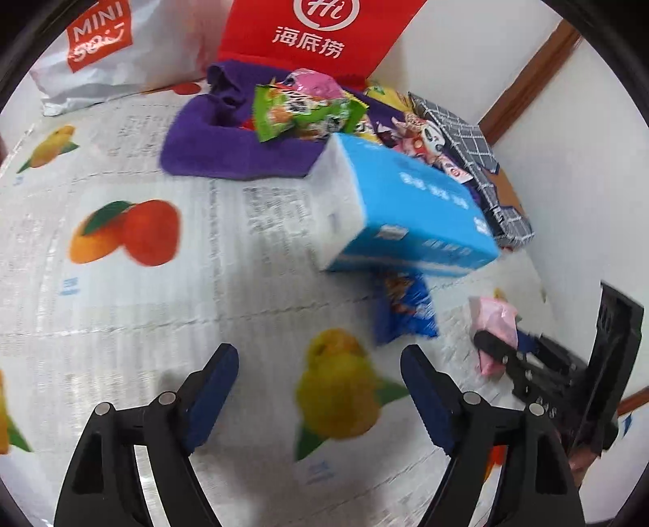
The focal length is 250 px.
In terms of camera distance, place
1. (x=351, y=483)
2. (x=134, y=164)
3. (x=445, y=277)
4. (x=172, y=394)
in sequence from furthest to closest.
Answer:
1. (x=445, y=277)
2. (x=134, y=164)
3. (x=351, y=483)
4. (x=172, y=394)

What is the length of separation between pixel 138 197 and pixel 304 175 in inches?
5.18

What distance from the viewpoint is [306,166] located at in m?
0.182

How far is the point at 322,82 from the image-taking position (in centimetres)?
19.6

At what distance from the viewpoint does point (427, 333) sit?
0.544 feet

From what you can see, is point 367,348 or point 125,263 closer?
point 125,263

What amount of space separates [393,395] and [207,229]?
157 mm

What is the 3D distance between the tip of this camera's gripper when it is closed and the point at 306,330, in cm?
1.4

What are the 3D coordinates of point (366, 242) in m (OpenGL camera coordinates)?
(0.025, 0.021, -0.135)

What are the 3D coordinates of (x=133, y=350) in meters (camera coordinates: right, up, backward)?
(-0.094, -0.035, -0.096)

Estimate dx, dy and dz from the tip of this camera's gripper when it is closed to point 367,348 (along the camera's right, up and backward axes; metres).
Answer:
(0.030, -0.007, -0.020)

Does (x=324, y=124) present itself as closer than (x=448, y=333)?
Yes

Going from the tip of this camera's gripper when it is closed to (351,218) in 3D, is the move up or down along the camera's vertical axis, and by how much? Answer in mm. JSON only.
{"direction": "up", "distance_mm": 69}

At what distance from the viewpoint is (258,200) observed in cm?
17.0

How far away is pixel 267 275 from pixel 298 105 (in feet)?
0.388

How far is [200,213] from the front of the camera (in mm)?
147

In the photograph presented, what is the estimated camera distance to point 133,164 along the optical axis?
0.139m

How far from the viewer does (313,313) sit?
5.83 inches

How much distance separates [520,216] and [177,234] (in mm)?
587

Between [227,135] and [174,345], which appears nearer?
[174,345]

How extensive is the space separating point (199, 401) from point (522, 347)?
0.860ft

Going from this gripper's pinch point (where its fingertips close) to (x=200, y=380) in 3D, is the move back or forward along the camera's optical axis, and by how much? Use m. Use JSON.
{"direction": "back", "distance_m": 0.052}

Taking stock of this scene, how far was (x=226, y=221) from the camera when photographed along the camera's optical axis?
153 millimetres

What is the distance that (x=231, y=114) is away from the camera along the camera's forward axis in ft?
0.627

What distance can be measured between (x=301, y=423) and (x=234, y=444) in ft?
0.119

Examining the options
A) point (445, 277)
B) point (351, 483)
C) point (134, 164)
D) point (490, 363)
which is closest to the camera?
point (351, 483)

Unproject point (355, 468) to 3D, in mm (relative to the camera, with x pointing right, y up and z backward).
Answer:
(20, -103, -108)
